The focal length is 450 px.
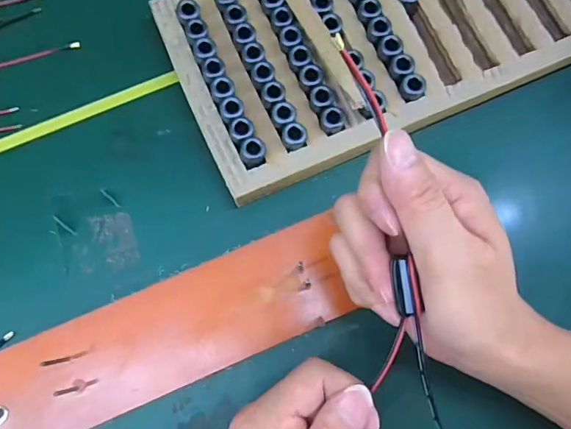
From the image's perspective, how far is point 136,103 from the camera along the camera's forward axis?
35.5 centimetres

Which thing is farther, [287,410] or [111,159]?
[111,159]

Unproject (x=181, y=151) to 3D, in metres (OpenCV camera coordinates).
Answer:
(-0.080, -0.048, 0.347)

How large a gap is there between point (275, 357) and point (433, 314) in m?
0.13

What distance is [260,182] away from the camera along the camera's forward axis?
1.035 feet

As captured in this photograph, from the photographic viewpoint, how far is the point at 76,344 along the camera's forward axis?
29.8 cm

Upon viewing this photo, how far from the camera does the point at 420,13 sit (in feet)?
1.16

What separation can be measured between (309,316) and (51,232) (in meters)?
0.20

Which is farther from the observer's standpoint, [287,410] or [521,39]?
[521,39]

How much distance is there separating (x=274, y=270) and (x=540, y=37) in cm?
26.7

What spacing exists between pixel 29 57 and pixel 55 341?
22.8 centimetres

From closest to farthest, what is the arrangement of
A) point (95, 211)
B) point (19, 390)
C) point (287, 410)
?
point (287, 410) → point (19, 390) → point (95, 211)

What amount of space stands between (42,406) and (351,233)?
234 mm

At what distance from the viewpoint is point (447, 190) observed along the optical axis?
0.21 meters

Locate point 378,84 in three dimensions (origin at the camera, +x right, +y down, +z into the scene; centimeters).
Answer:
(6.8, -9.5, 33.6)

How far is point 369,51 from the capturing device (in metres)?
0.34

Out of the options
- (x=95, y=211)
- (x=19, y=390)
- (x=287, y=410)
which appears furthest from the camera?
(x=95, y=211)

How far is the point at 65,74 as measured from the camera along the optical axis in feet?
1.19

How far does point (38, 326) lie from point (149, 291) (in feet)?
0.27

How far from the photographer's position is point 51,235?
0.33 m

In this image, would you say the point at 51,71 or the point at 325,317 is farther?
the point at 51,71

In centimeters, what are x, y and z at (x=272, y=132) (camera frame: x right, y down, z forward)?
(-1.0, -5.9, 32.9)

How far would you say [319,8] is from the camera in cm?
34.1
